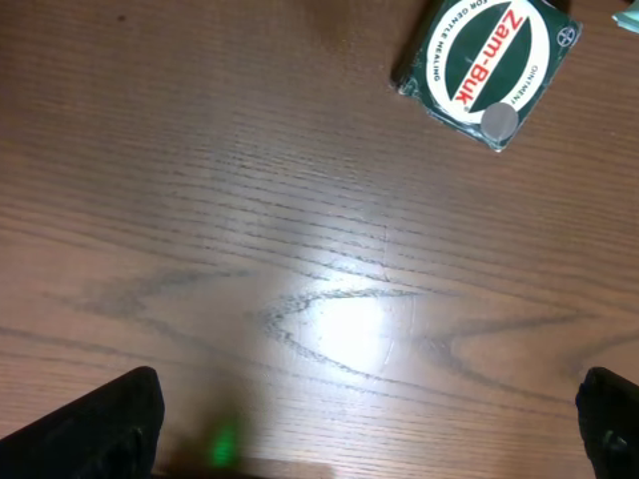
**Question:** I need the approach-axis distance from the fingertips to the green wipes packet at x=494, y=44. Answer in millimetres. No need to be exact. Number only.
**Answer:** 125

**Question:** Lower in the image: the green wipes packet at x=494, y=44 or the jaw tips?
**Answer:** the jaw tips

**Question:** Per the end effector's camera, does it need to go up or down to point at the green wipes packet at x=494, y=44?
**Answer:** up

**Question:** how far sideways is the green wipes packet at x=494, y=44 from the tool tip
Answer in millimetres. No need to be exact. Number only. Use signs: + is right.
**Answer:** 54

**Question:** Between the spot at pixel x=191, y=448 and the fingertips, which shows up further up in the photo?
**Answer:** the fingertips

